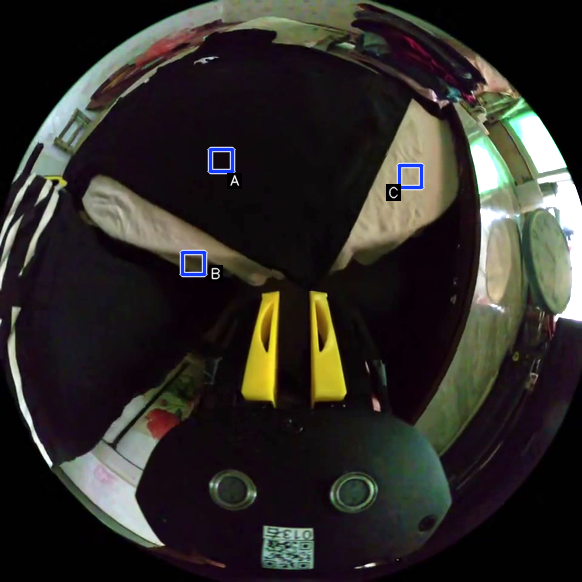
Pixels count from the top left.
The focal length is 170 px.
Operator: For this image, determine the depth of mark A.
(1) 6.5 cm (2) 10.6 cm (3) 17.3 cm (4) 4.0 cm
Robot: 3
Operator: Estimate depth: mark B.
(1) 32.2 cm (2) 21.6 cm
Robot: 2
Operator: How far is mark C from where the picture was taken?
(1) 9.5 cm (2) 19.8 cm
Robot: 2
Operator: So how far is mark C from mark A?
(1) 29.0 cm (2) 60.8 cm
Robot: 1
